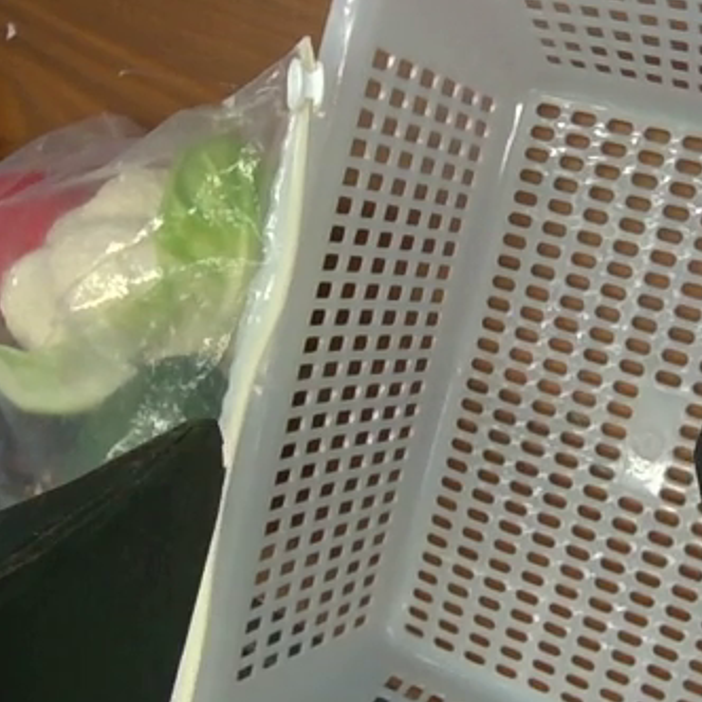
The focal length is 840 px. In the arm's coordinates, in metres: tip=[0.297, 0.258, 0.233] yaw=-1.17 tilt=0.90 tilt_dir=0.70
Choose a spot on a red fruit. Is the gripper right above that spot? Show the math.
Red fruit: at (5, 212)
Going straight down, the gripper lands at: (638, 360)
Offset right in the image: about -0.234 m
Offset up in the image: about 0.059 m
Image right, in the arm's axes = (cos(yaw), sin(yaw)) = (cos(-1.17), sin(-1.17)) = (0.390, -0.921)
Image up, in the arm's axes = (-sin(yaw), cos(yaw)) = (0.921, 0.390)
Move = offset right * image right + offset up * image up = -0.234 * (0.390, -0.921) + 0.059 * (0.921, 0.390) = (-0.037, 0.239) m
New position = tip + move = (0.297, 0.258) + (-0.037, 0.239) = (0.260, 0.497) m
Length of the move = sqrt((-0.037)^2 + 0.239^2) = 0.242 m
Lined up (within 0.02 m)? 0.242 >= 0.02, so no
